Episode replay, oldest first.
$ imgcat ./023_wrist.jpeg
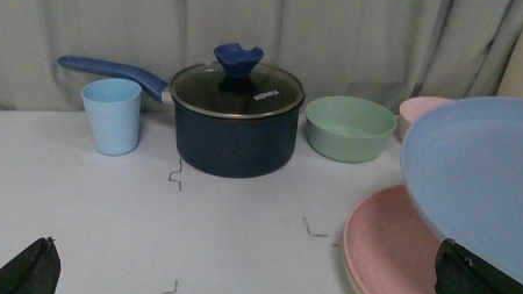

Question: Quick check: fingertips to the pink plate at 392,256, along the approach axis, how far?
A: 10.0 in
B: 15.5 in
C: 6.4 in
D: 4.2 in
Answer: A

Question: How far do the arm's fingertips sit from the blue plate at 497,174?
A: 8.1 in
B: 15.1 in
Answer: B

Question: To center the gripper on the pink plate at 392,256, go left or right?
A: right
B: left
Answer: A

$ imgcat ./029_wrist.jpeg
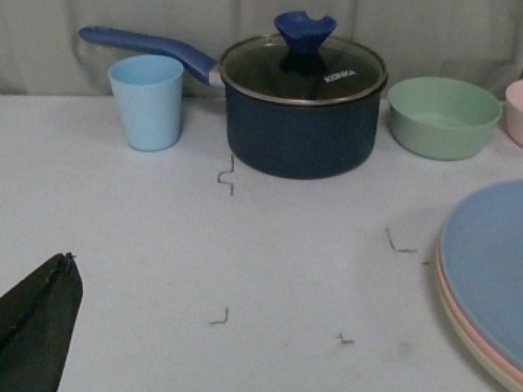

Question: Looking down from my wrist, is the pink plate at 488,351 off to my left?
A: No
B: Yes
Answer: A

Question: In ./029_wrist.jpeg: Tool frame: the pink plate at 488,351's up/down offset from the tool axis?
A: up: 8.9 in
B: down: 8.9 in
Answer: B

